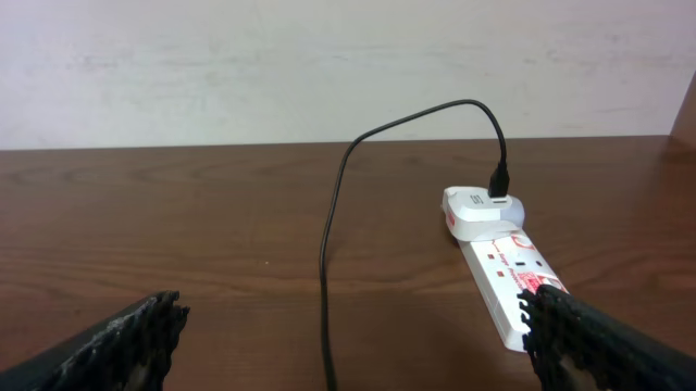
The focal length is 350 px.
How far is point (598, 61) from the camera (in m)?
0.550
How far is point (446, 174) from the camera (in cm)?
49.4
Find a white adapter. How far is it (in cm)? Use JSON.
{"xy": [508, 266], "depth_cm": 29.9}
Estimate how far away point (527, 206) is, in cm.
41.7
